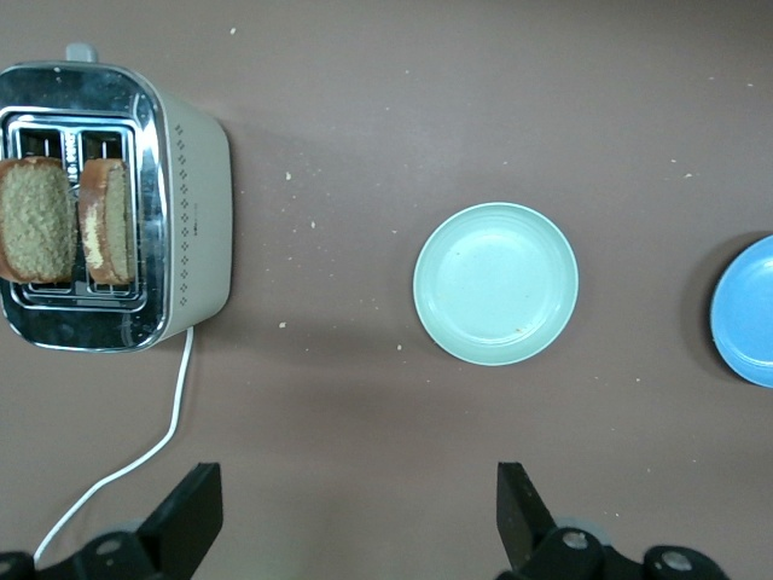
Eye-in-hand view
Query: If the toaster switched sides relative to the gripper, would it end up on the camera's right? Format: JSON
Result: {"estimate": "yes"}
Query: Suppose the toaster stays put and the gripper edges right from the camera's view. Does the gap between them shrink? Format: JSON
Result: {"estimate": "no"}
